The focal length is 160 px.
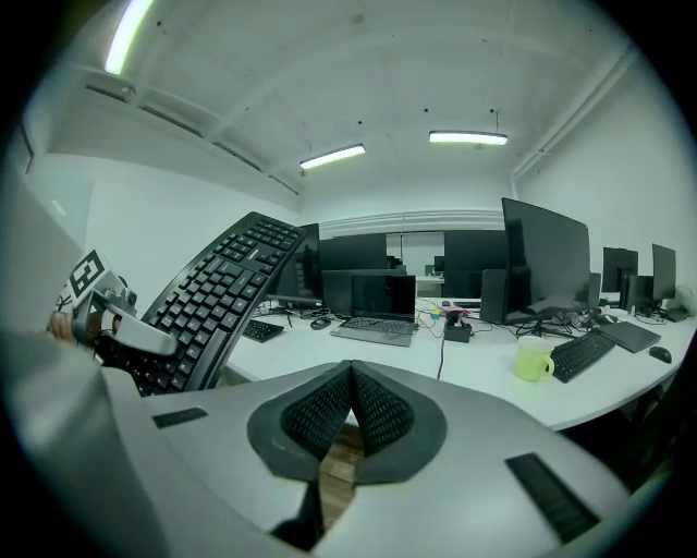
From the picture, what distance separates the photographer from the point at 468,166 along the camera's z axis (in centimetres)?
268.1

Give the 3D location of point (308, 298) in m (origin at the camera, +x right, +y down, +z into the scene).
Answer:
(-0.199, 0.090, 0.757)

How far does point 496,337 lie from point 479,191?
374.0 cm

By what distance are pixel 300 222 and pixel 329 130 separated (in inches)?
101.79

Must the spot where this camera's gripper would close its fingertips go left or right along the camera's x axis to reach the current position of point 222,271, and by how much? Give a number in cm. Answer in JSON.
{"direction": "left", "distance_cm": 18.9}

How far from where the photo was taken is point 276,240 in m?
0.289

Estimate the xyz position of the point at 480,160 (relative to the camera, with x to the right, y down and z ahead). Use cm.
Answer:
(282.5, -257.3, 254.1)

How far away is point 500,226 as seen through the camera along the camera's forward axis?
8.852 ft

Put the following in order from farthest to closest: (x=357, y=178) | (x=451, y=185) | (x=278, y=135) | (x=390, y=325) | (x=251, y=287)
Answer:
(x=357, y=178) → (x=451, y=185) → (x=278, y=135) → (x=390, y=325) → (x=251, y=287)

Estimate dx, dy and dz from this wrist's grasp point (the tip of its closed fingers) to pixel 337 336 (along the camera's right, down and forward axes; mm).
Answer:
(-48, 175, 524)

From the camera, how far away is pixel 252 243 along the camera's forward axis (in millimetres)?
268

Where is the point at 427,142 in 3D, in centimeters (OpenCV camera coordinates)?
(151.8, -271.4, 252.0)

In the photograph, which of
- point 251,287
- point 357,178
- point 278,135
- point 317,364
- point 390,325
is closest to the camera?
point 251,287

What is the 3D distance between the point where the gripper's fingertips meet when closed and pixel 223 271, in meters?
0.226

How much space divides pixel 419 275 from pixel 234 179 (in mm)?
4569

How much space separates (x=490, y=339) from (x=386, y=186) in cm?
379.8

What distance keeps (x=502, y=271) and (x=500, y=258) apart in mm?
214

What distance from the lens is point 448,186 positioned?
2.952m

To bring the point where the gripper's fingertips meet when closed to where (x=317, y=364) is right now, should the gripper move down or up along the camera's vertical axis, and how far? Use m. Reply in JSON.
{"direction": "down", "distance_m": 0.195}

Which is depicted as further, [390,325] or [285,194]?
[285,194]

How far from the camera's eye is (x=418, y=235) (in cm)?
362.1

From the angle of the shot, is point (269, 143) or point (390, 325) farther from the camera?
point (269, 143)

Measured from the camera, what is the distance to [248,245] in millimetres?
263

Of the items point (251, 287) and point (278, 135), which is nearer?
point (251, 287)

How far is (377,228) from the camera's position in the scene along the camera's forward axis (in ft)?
12.263

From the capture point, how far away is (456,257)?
82.7 centimetres

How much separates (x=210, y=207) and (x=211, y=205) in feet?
0.160
